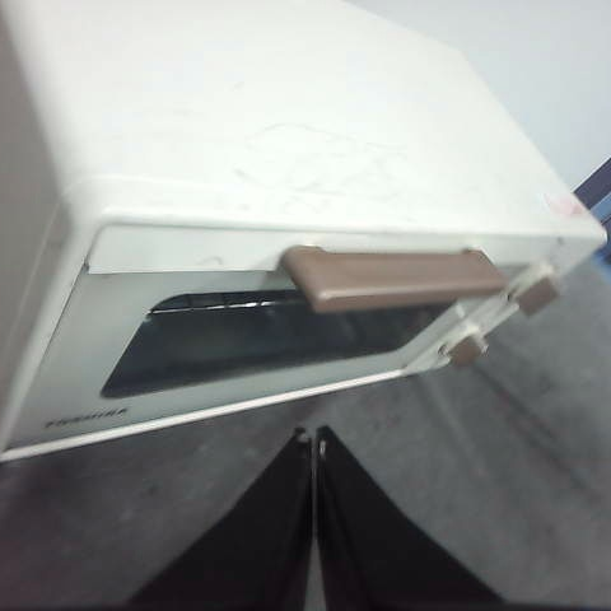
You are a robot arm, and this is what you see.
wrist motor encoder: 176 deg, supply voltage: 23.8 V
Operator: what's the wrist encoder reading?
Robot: 176 deg
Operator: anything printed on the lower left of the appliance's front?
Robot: Yes, there's small dark lettering that looks like TOSHIBA.
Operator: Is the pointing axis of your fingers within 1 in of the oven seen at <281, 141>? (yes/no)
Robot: No
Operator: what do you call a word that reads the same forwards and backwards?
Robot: It's called a palindrome.
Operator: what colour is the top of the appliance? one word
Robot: White
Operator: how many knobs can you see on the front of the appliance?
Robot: There are two knobs.
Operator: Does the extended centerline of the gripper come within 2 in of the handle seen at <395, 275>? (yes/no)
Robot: Yes
